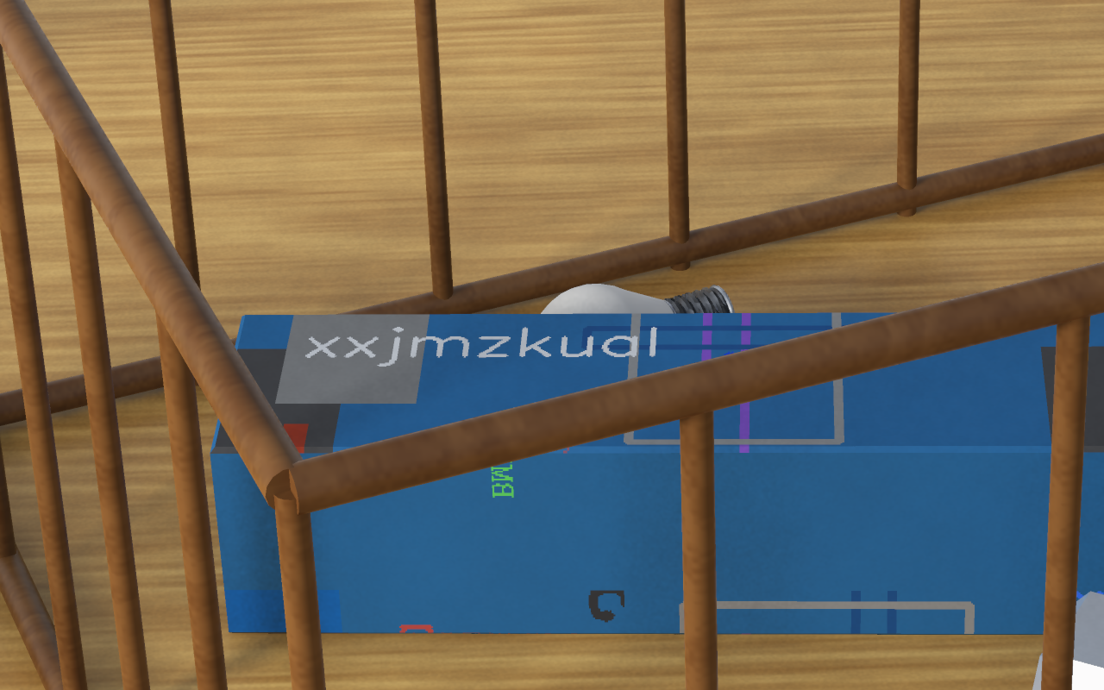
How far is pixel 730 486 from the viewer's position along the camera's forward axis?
61.2 centimetres

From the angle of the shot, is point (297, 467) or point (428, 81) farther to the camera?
point (428, 81)

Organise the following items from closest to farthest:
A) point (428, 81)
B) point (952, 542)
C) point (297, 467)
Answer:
point (297, 467) → point (952, 542) → point (428, 81)

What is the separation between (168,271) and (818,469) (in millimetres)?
184

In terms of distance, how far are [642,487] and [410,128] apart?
0.627ft

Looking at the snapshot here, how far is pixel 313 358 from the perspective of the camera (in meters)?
0.64

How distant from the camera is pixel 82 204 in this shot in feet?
1.64

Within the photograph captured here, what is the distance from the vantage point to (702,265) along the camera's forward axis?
73.2 cm

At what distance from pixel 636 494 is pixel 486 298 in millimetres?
111

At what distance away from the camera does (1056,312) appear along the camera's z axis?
44.2 centimetres

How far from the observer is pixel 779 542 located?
61.7cm

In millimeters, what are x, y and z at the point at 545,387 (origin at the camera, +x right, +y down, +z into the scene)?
(-1, 7, 625)

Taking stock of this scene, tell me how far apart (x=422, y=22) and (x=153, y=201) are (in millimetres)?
105

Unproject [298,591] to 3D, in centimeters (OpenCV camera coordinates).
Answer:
(-2.9, 2.8, 42.1)

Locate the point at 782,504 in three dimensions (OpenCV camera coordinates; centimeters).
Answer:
(3.9, 2.7, 61.3)

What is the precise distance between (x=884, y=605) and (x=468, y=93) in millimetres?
213

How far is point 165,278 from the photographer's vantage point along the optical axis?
451 mm

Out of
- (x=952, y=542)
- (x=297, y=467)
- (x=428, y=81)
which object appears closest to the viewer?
(x=297, y=467)

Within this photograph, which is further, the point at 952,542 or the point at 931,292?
the point at 931,292

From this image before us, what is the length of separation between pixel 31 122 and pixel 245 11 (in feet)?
0.21

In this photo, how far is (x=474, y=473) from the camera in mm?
613

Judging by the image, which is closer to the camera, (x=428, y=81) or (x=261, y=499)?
(x=261, y=499)

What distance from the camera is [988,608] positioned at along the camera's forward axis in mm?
622
